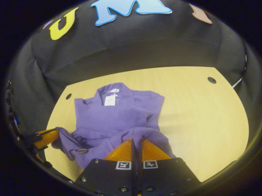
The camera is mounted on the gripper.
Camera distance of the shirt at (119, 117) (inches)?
11in

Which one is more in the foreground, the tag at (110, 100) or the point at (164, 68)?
The tag at (110, 100)

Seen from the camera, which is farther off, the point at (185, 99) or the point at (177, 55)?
The point at (177, 55)

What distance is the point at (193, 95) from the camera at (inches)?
11in

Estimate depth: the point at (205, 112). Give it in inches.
9in

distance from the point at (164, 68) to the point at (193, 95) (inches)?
10in

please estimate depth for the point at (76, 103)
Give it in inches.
13in

